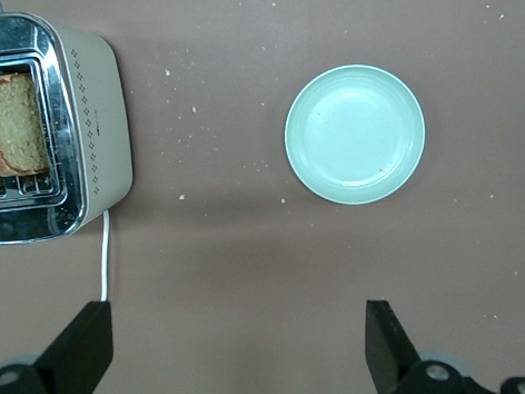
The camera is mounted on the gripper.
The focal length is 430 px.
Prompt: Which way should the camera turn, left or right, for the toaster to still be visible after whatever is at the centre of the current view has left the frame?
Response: left

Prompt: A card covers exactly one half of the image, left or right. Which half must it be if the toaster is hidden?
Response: left

